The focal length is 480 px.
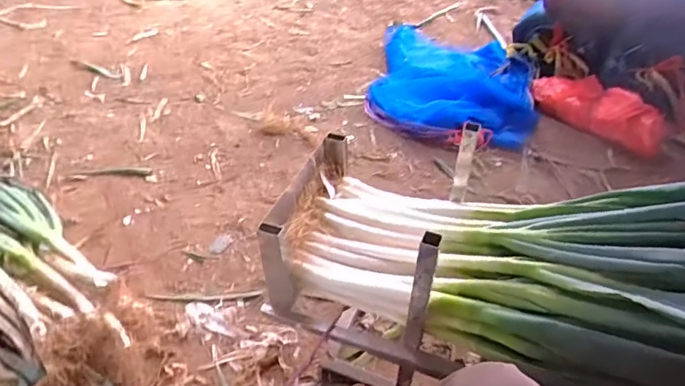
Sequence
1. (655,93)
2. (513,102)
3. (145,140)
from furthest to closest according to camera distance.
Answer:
(145,140), (513,102), (655,93)

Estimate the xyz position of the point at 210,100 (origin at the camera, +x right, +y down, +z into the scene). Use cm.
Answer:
(-42.1, -29.5, 153.8)

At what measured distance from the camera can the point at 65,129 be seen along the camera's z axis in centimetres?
145.2

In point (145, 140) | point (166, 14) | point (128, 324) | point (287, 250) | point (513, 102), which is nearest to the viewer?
point (287, 250)

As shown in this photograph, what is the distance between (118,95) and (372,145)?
2.883ft

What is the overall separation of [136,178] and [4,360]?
53.7 cm

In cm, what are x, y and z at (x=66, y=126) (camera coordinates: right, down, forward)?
(-83.8, -20.0, 146.0)

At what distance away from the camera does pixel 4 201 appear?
3.493ft

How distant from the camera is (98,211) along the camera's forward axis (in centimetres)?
118.0

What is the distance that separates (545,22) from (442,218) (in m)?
0.854

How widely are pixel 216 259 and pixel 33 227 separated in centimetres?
39.7

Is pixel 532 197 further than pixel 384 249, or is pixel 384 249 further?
pixel 532 197

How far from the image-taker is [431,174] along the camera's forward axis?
1.218 meters

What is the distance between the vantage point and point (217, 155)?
1341 millimetres

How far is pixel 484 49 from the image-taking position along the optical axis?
58.49 inches

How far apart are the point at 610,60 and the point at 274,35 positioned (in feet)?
3.758

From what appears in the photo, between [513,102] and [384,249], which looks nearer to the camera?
[384,249]

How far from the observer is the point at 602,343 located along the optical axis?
587 mm

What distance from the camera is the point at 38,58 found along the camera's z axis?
1.735 metres

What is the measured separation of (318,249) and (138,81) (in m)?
1.158

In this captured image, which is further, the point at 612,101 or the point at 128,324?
the point at 612,101

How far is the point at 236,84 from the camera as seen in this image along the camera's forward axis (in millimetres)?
1597

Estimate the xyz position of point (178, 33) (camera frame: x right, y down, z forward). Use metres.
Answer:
(-0.637, -0.617, 1.872)
